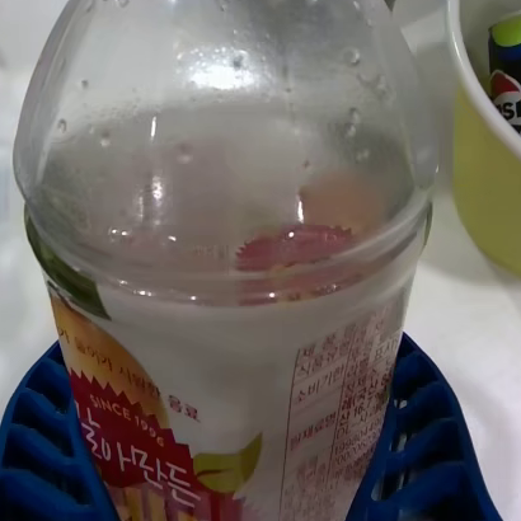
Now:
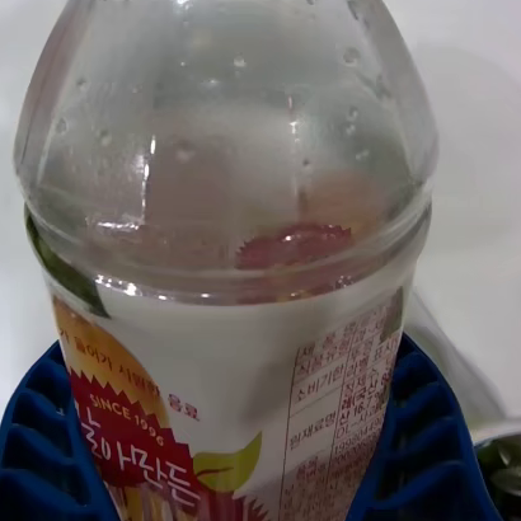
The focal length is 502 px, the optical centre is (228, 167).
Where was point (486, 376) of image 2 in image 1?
out of view
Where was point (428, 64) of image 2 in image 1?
out of view
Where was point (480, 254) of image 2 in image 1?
out of view
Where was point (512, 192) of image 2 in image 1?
out of view
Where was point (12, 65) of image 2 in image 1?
out of view
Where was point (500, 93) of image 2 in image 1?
out of view
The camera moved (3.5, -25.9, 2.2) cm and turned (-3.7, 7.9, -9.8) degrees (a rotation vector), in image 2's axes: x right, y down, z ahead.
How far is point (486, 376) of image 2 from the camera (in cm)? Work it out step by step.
Match in image 1: out of view, so can't triangulate
Depth ≈ 42.8 cm
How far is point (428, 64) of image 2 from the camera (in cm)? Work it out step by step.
Match in image 1: out of view, so can't triangulate
Depth ≈ 54.0 cm
